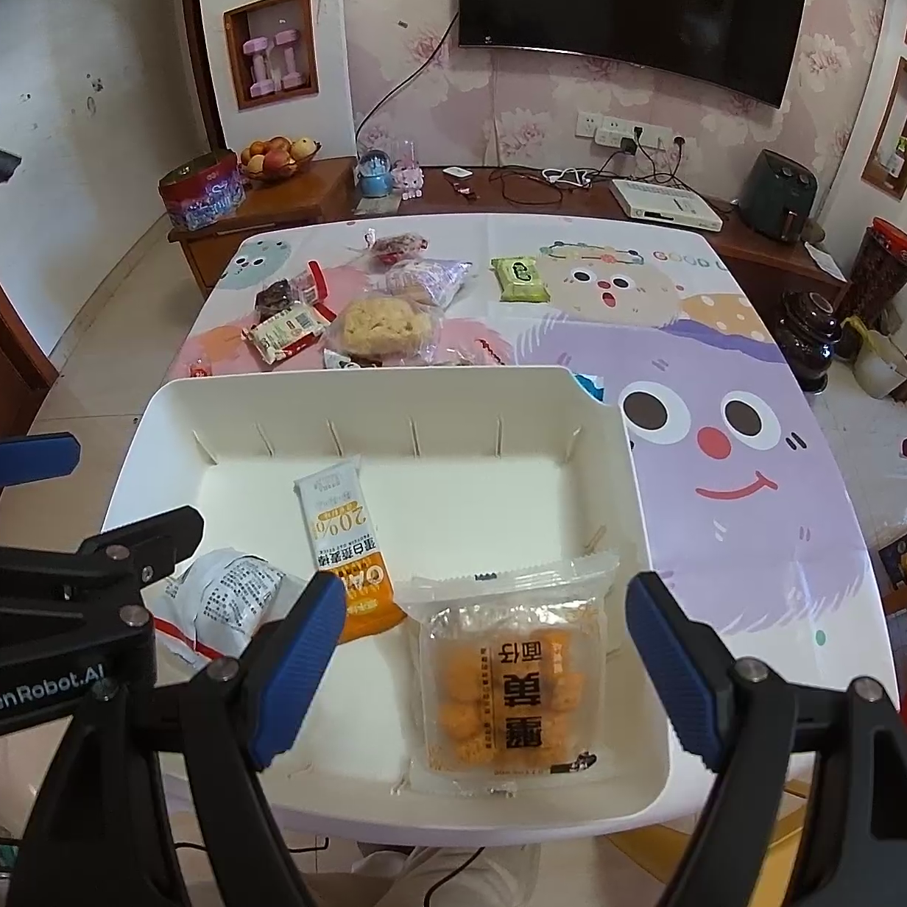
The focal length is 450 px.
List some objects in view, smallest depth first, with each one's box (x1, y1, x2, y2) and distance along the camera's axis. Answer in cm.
orange snack bag: [424, 606, 602, 774], 18.1 cm
white snack package: [147, 548, 306, 669], 20.0 cm
orange snack bag: [295, 457, 406, 643], 27.6 cm
white plastic bin: [105, 367, 675, 846], 32.4 cm
yellow packaged bread: [328, 294, 435, 360], 37.4 cm
white snack package: [371, 258, 473, 309], 39.8 cm
green snack packet: [491, 256, 550, 303], 43.2 cm
fruit bowl: [240, 143, 322, 186], 100.5 cm
black air fryer: [738, 150, 817, 243], 107.9 cm

